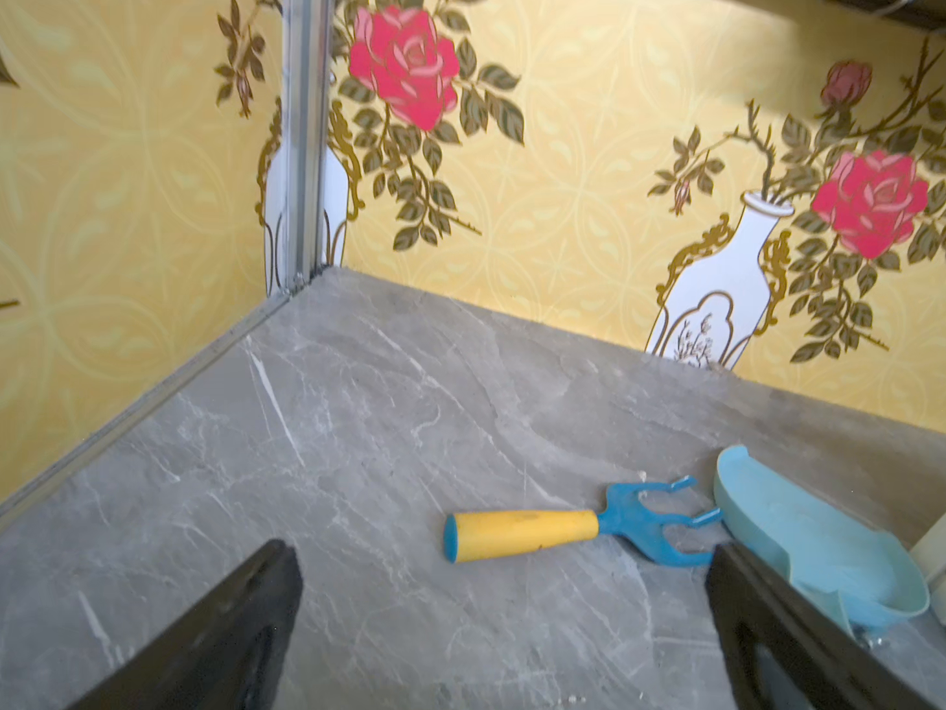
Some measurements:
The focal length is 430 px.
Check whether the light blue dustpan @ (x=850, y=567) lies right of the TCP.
yes
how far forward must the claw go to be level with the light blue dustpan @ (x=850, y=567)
15.2cm
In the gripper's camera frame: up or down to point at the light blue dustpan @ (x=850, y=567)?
down
